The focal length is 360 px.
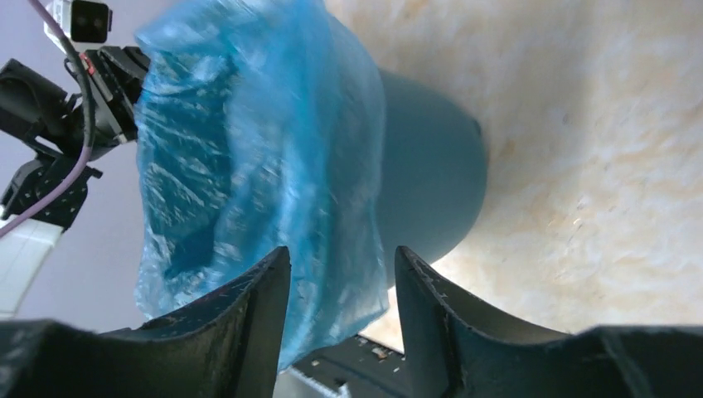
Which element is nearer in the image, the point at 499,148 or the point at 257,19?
the point at 257,19

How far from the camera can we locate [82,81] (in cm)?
35.1

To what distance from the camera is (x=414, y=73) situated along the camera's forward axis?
437mm

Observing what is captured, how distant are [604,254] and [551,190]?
0.073 m

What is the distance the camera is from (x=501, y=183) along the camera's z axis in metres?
0.382

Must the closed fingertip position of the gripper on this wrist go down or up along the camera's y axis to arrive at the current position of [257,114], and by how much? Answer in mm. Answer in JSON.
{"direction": "up", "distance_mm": 60}

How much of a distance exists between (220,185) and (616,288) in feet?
1.203

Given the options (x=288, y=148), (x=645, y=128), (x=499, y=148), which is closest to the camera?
(x=288, y=148)

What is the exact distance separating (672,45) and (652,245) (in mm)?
163

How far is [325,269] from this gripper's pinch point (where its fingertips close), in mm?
23

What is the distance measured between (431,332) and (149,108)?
296 millimetres

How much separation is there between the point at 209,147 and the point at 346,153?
0.179m

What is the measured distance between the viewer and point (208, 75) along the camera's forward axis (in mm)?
259

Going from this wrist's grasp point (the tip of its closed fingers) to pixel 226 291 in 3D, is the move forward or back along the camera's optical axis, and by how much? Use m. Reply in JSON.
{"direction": "back", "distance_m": 0.055}

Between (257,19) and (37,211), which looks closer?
(257,19)

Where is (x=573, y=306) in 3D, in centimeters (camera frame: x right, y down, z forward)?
(21.6, 10.2, 34.7)

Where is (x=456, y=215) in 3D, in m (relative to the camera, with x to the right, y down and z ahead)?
(0.096, 0.013, 0.330)

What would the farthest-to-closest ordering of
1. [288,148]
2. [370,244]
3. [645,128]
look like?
[645,128]
[370,244]
[288,148]

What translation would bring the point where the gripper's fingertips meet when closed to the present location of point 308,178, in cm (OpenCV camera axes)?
(-1.5, -3.0, 0.7)

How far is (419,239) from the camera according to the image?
28.6 cm

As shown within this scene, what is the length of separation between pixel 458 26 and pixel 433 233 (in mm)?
244

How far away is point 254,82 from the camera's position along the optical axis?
0.541ft

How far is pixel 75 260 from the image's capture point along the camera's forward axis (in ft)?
2.304

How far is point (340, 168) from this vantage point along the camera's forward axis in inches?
6.53

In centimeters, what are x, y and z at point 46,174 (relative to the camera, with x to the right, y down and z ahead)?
(-32.9, -2.9, 38.2)

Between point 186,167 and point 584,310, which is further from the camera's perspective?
point 584,310

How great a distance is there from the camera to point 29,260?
0.388 metres
